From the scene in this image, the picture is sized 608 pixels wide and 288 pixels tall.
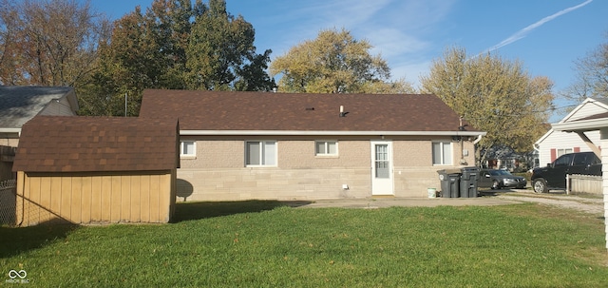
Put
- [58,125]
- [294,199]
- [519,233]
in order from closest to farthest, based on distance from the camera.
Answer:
1. [519,233]
2. [58,125]
3. [294,199]

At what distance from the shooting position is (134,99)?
1218 inches

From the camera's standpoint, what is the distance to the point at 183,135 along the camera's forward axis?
53.4 feet

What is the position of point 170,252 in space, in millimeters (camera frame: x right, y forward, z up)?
(-2118, 6770, -1719)

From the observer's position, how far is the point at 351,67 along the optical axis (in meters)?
44.8

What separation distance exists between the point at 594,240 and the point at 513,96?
30.8m

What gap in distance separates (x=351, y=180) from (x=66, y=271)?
12587 mm

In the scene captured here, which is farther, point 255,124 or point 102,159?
point 255,124

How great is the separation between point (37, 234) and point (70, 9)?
32.6 m

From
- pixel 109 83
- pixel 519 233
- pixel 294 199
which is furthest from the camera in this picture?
pixel 109 83

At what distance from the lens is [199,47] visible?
33.8 meters

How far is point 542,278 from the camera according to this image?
545 centimetres

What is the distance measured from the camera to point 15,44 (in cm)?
3353

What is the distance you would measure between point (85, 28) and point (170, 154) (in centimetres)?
3142

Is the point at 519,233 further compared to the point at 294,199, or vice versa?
the point at 294,199

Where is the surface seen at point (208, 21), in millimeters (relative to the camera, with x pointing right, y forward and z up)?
(-7946, 35500, 10200)

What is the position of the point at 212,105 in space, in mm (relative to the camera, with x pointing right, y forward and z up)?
(-4040, 18797, 1675)

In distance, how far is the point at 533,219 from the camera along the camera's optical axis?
10414 millimetres

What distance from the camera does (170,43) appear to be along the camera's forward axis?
121 feet

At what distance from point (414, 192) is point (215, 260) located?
41.3 feet

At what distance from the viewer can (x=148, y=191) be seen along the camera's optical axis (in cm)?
993

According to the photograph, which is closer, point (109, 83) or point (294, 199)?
point (294, 199)

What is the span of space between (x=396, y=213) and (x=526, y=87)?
31.3m
